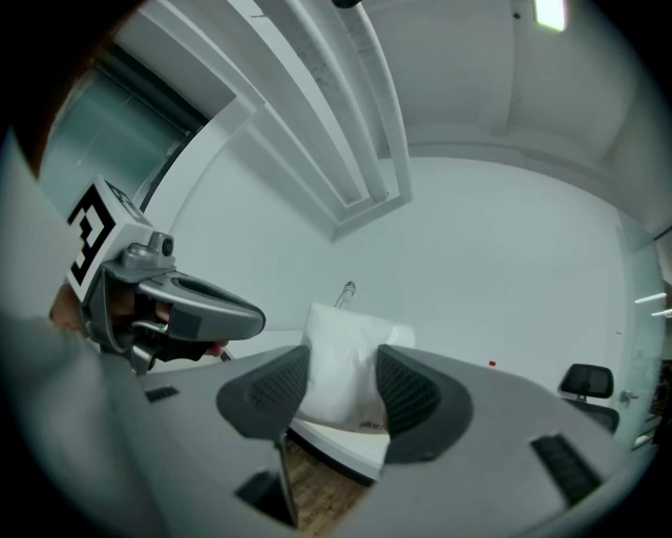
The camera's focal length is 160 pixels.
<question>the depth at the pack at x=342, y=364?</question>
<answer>4.2 inches</answer>
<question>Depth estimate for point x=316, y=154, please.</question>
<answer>36.2 inches</answer>
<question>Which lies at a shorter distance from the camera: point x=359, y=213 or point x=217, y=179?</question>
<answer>point x=217, y=179</answer>
